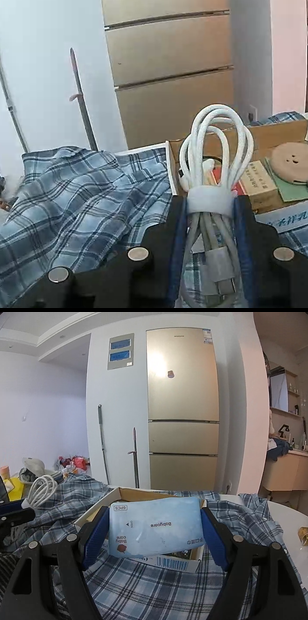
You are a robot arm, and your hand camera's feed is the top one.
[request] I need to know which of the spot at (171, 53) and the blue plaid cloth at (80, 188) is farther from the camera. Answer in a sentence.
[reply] Measured from the camera, the farther of the spot at (171, 53) and the blue plaid cloth at (80, 188) is the spot at (171, 53).
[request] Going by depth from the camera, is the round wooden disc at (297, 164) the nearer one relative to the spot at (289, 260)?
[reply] Nope
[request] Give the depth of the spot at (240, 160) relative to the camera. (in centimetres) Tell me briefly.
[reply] The spot at (240, 160) is at a depth of 13.4 cm.
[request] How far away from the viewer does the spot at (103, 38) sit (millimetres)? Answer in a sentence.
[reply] The spot at (103, 38) has a depth from the camera of 1433 mm.
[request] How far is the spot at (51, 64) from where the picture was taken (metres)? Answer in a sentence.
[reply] Along the camera's viewing axis, the spot at (51, 64) is 1.448 m out.
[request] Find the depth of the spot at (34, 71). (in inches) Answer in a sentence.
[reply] The range from the camera to the spot at (34, 71) is 57.0 in.
